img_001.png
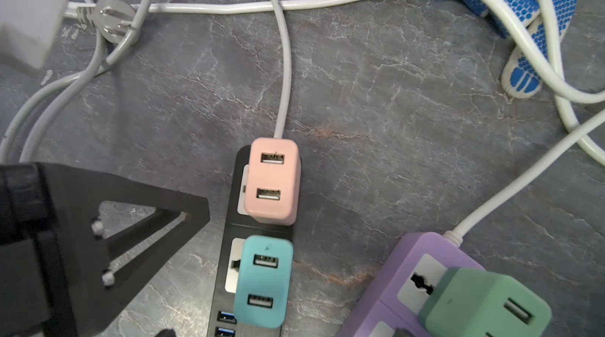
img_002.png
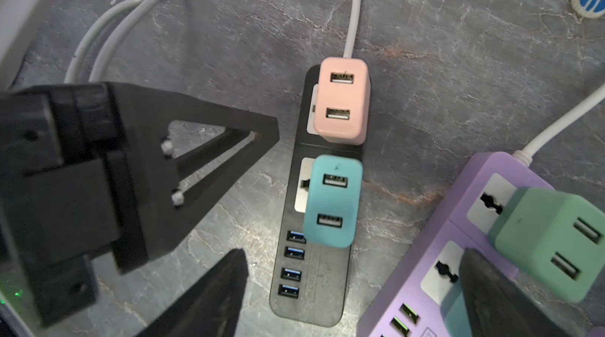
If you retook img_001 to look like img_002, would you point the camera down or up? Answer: down
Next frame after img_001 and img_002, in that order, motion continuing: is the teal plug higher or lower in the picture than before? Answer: higher
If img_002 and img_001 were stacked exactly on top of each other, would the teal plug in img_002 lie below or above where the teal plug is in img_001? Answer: above
